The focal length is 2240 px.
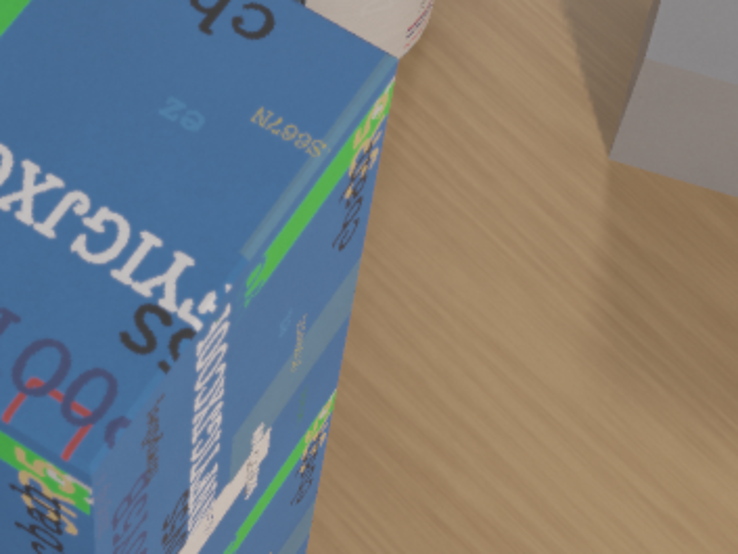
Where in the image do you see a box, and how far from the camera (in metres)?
(21, 308), 0.248 metres

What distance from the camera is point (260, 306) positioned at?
0.892ft

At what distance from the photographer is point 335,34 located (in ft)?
0.88

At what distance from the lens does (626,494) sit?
0.47m

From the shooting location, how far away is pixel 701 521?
469mm

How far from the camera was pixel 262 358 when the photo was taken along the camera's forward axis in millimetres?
290
